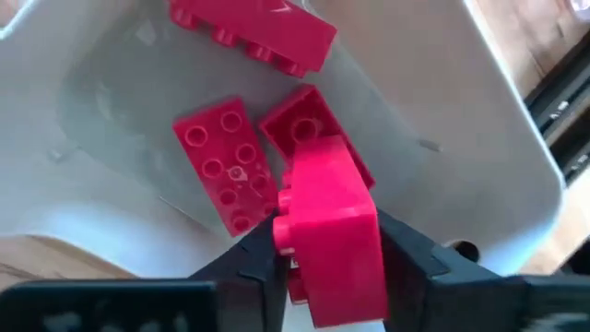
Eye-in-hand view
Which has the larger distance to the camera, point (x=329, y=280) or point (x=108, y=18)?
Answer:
Point (x=108, y=18)
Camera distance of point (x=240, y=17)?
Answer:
11.2 cm
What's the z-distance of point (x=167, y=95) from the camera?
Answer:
14.6 cm
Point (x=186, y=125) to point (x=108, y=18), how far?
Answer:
5.8 cm
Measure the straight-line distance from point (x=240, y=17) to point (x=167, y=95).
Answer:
5.8 cm
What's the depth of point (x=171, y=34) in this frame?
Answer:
13.8 cm
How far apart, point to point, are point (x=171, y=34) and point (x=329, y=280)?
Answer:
12.9 cm
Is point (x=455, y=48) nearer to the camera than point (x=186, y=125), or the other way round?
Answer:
Point (x=455, y=48)
